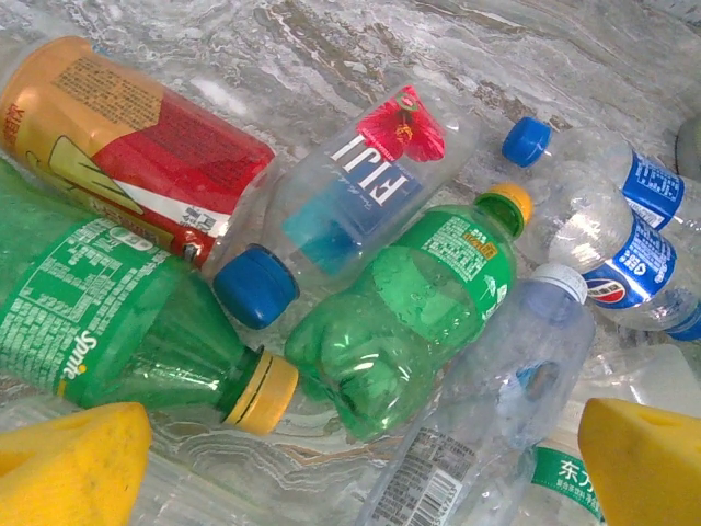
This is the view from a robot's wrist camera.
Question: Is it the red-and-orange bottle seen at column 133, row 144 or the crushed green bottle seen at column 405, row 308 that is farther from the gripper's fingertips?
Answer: the red-and-orange bottle

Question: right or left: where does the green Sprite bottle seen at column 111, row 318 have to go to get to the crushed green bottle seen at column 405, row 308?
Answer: right

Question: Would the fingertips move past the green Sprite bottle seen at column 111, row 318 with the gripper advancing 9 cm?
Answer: yes

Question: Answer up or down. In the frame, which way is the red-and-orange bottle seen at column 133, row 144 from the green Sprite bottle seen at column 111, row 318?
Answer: up

